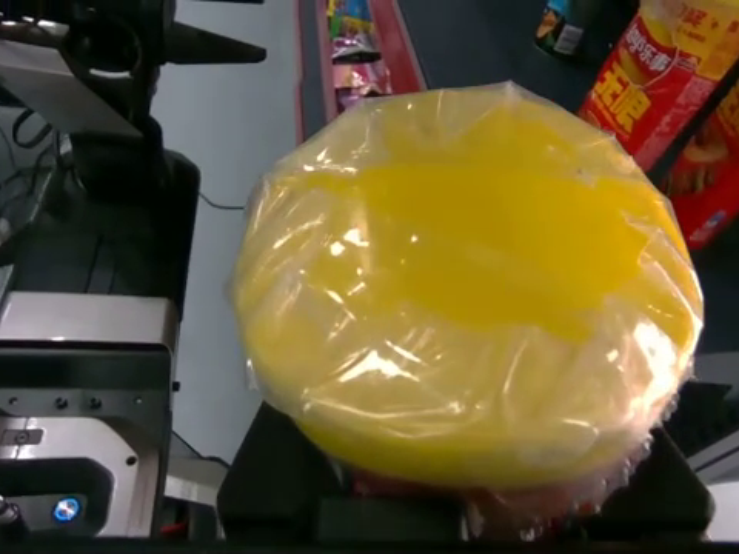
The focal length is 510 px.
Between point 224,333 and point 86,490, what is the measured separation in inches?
37.81

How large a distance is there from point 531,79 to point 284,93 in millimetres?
1530

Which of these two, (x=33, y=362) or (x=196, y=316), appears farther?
(x=196, y=316)

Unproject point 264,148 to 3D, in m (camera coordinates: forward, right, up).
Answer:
(1.738, -0.361, 0.438)

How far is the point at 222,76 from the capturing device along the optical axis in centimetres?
196.8

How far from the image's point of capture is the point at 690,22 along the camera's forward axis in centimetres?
27.3

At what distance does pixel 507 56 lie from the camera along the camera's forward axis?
60.9 centimetres

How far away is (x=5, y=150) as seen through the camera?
159.1cm

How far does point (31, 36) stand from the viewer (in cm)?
38.1

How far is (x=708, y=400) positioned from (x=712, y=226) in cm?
19.6

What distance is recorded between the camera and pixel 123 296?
0.48 m

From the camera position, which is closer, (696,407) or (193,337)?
(696,407)

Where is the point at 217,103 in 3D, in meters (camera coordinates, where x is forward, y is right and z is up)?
(1.855, -0.553, 0.630)

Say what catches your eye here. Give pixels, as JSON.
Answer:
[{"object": "lid", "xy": [471, 293]}]

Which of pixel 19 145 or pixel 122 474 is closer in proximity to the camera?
pixel 122 474

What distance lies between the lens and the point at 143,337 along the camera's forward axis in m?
0.45

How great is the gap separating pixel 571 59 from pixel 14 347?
0.68 meters

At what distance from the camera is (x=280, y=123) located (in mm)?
1828
